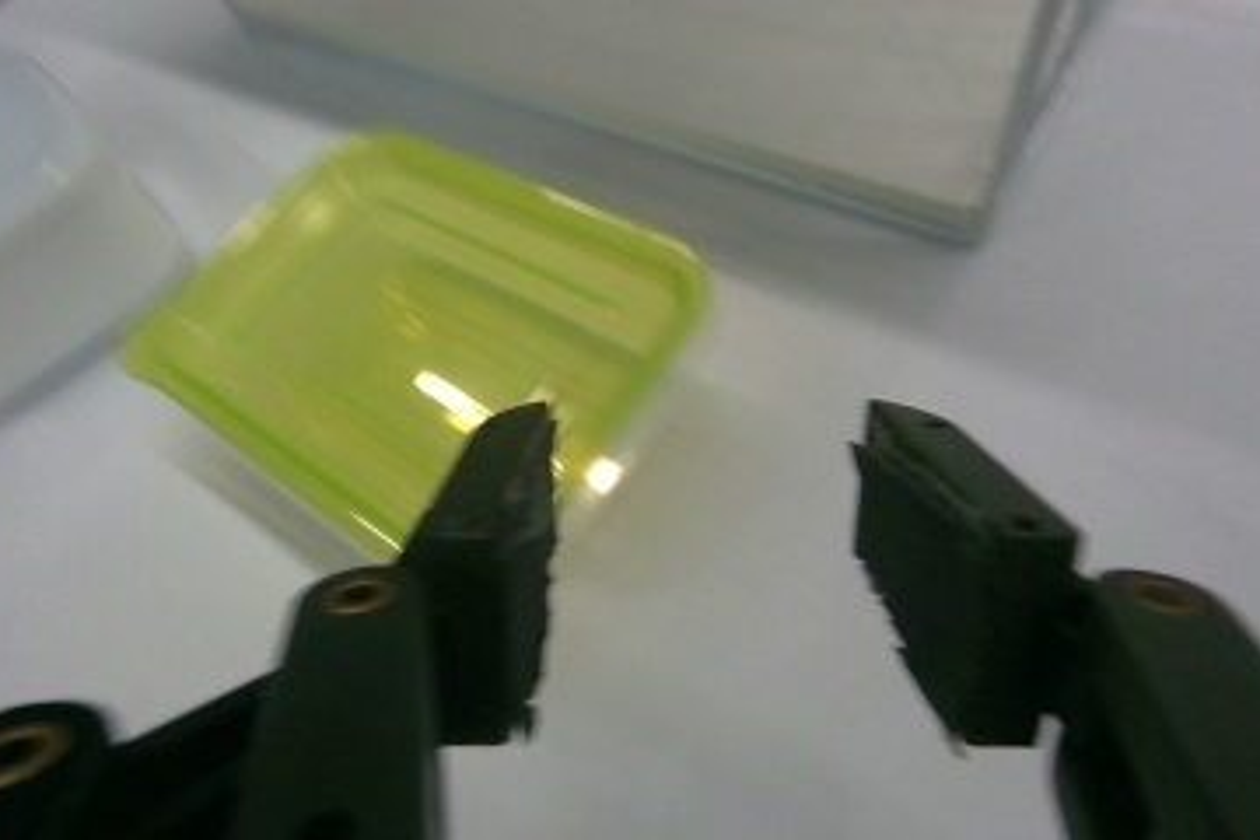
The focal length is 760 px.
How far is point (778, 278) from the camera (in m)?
0.254
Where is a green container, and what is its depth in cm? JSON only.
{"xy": [411, 330], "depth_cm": 26.0}
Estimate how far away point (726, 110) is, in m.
0.280
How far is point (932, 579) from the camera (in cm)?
8.2
